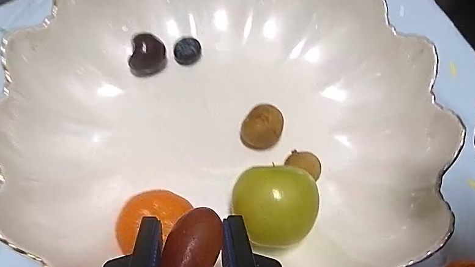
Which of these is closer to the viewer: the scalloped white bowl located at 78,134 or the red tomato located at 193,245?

red tomato

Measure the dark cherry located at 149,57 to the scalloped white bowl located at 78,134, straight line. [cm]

7.5

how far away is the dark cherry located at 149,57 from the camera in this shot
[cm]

26.8

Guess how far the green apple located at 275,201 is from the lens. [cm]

18.3

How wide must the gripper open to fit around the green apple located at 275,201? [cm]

4.6

